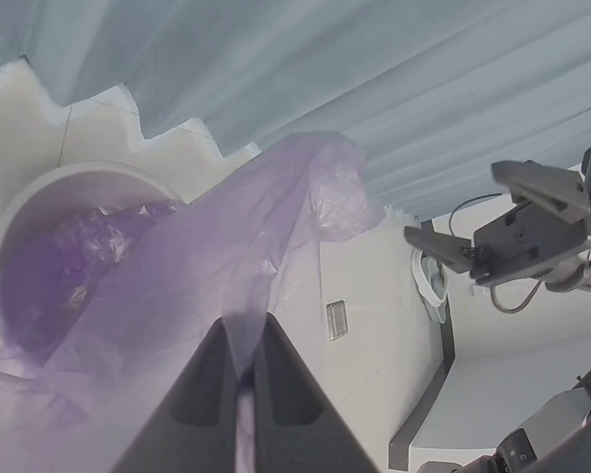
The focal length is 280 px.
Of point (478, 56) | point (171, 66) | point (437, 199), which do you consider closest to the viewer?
point (171, 66)

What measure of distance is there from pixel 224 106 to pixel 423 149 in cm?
66.4

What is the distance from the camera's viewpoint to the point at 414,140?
744mm

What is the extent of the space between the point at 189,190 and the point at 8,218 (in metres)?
0.443

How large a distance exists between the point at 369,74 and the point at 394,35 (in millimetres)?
79

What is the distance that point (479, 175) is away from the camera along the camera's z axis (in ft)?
3.859

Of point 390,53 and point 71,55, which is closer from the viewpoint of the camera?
point 71,55

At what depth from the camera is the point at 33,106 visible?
0.321 m

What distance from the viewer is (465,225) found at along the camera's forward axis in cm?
184.3

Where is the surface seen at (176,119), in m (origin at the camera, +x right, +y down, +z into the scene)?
(-0.211, -0.206, 0.440)

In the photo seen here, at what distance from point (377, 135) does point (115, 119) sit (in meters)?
0.678

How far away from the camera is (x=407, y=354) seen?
144.0cm

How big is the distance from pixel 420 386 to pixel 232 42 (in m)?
1.850

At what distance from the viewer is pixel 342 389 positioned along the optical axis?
36.44 inches

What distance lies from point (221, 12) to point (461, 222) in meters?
2.000

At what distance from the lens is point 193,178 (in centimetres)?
60.1

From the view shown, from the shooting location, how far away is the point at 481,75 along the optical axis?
0.480 metres

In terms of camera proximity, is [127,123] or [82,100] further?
[127,123]

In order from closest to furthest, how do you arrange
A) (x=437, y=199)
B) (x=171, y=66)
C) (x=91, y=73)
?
(x=91, y=73) < (x=171, y=66) < (x=437, y=199)

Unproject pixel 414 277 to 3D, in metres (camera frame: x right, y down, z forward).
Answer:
(0.711, 0.262, 1.683)

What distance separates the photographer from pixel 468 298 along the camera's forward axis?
76.64 inches

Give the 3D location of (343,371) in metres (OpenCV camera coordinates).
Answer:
(0.172, 0.459, 0.949)

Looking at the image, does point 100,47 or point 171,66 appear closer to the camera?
point 100,47
